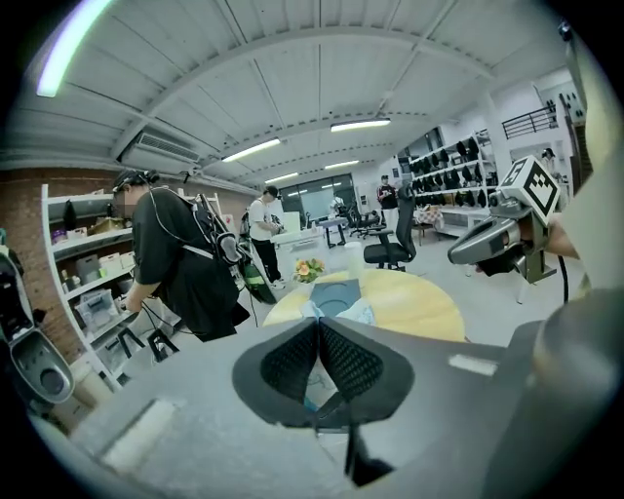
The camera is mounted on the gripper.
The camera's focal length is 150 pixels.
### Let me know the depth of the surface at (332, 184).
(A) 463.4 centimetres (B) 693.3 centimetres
(A)

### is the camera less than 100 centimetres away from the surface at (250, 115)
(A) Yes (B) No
(B)

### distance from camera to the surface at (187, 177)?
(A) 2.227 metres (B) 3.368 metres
(A)

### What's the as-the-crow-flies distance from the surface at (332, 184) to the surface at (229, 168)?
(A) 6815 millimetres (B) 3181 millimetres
(B)

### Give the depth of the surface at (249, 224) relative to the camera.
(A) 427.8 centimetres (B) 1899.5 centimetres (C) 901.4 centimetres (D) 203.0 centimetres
(D)

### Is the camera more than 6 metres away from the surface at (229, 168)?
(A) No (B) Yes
(A)

